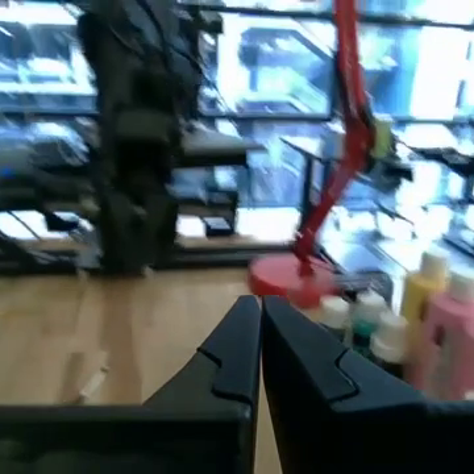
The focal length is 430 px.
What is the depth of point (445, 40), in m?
3.460
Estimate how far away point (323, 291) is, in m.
0.639
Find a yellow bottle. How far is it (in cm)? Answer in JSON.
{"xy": [424, 283], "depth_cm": 40.2}
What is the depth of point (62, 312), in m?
0.600
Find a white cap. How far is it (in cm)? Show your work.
Pixel: (390, 340)
Edges: (387, 361), (391, 312)
Span in the image = √((391 - 387)² + (361 - 312)²) = 49 px
Physical span ≈ 4.6 cm
Depth = focal length · physical span / span in the image = 430 · 4.6 / 49 = 40.4 cm
